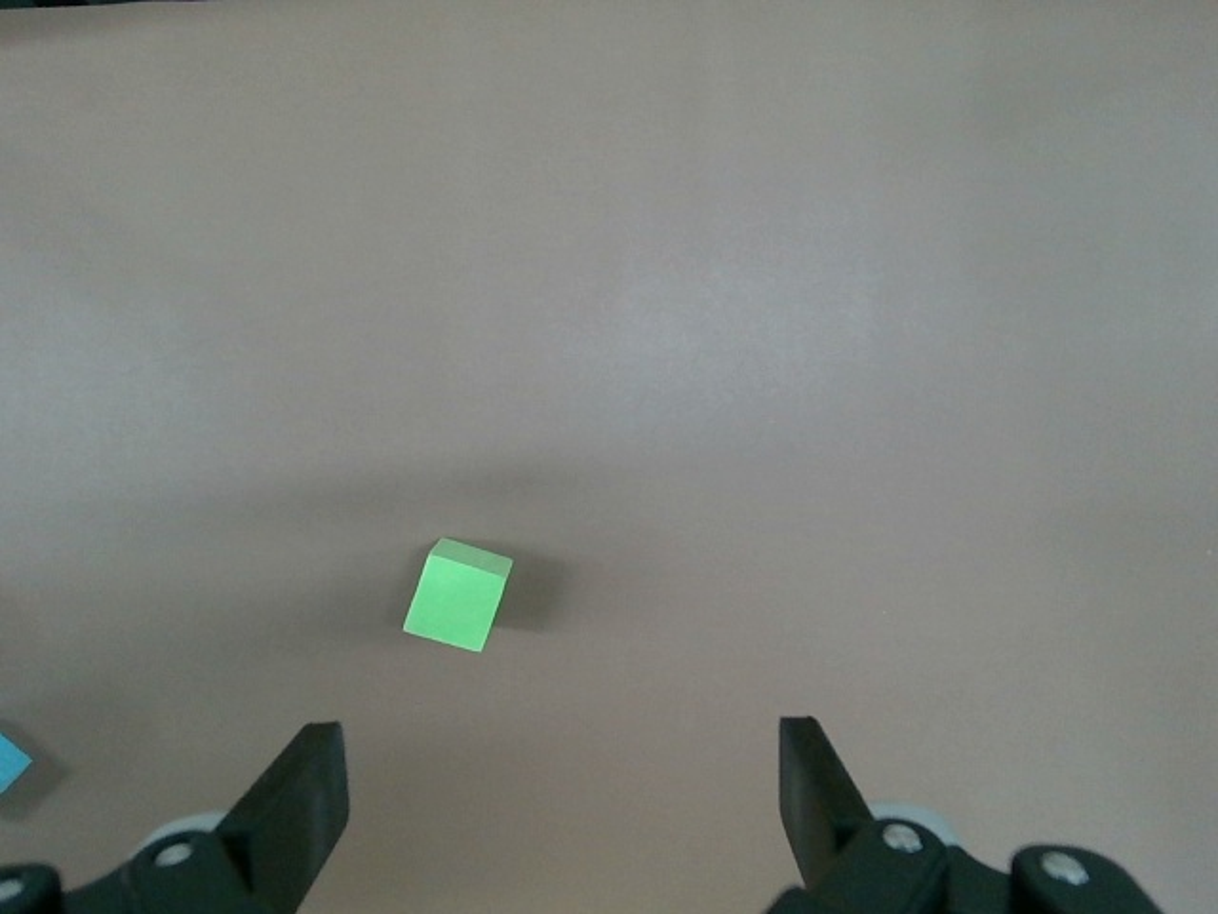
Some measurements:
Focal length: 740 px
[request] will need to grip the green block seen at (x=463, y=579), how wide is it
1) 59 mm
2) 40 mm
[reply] 1) 59 mm
